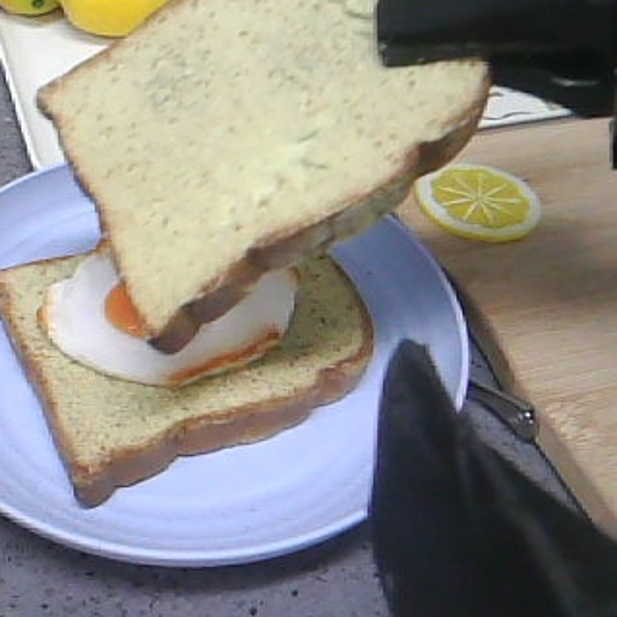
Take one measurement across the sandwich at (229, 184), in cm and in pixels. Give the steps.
Physical span ~ 16.1 cm
Opposite edges: (145, 24), (341, 395)
Span in the image = sqrt((341 - 145)**2 + (395 - 24)**2) = 420 px
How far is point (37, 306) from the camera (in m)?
0.388
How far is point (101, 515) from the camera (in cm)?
33.7
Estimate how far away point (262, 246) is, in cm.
29.4
